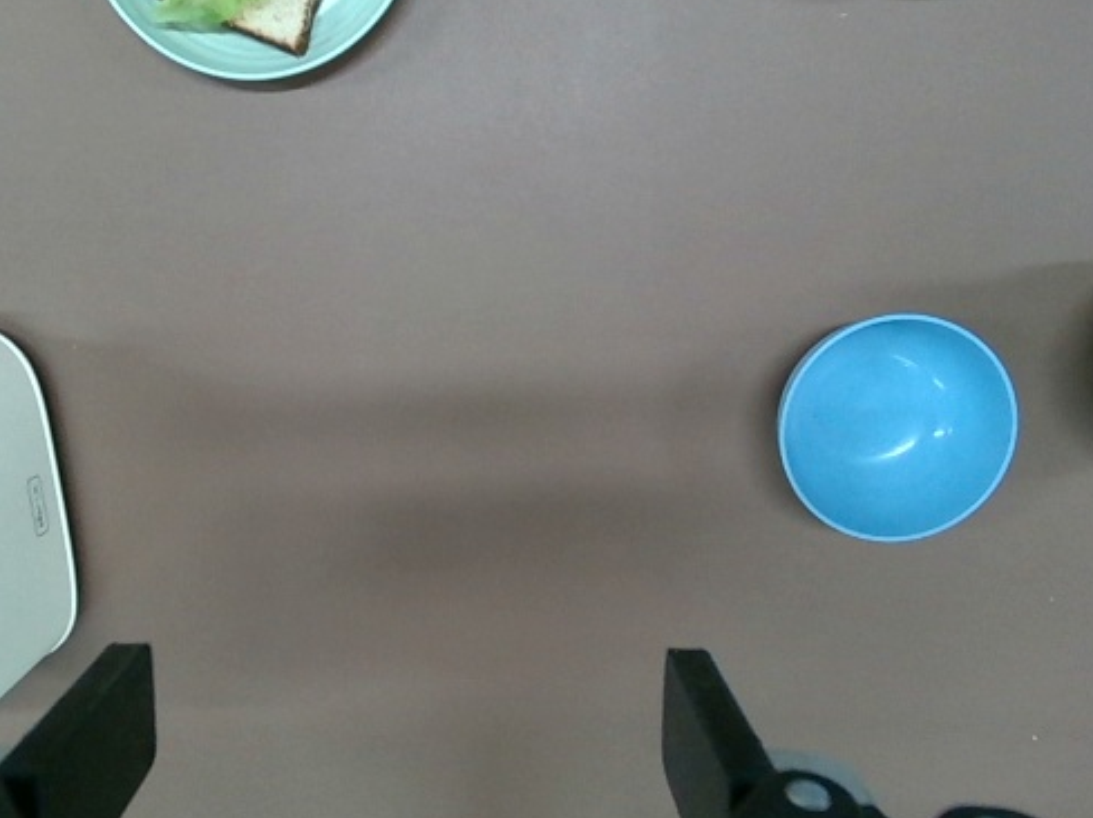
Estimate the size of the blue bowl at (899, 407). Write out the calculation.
True span ≈ 13.4 cm
Edges: (898, 316), (898, 539)
Span in pixels = 539 - 316 = 223 px
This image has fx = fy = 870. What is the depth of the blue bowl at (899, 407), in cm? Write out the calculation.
Depth = focal length * true span / span in pixels = 870 * 13.4 / 223 = 52.3 cm
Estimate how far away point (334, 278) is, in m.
0.55
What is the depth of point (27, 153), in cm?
54.3
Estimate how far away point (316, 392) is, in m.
0.56
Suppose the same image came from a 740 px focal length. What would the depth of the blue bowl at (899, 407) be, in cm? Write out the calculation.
Depth = focal length * true span / span in pixels = 740 * 13.4 / 223 = 44.5 cm
